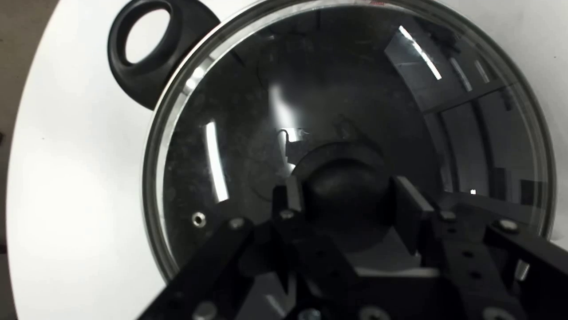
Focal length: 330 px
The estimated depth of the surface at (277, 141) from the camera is 20.5 cm.
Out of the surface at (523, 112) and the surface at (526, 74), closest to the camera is the surface at (523, 112).
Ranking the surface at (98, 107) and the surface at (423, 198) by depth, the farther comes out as the surface at (98, 107).
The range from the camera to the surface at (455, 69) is 19.7 cm.
